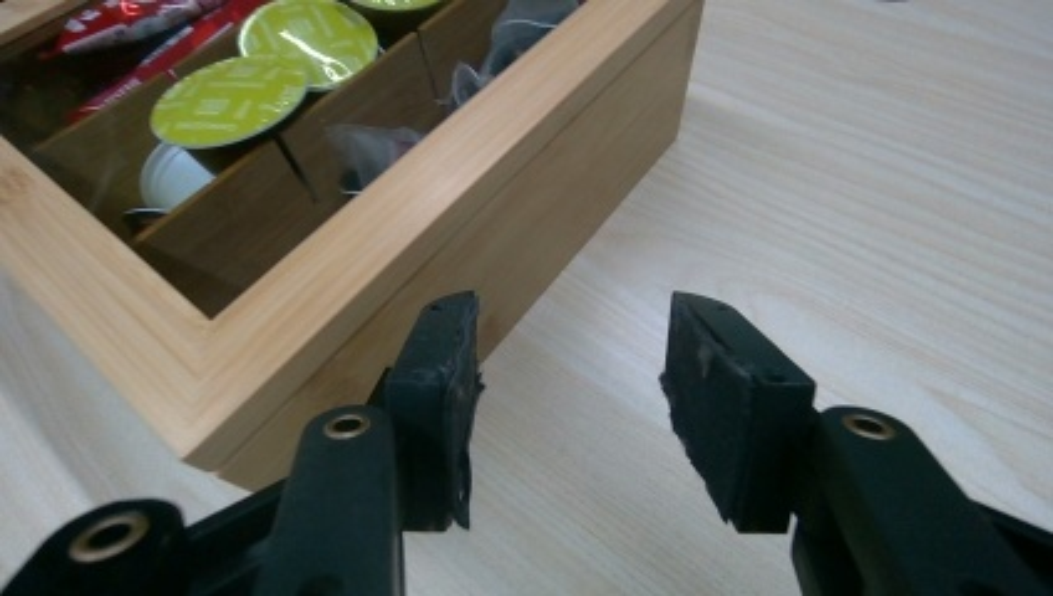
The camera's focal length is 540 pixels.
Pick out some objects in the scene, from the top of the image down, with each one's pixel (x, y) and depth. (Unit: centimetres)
- red snack packet: [204, 31], 22.3 cm
- wooden box: [266, 301], 12.9 cm

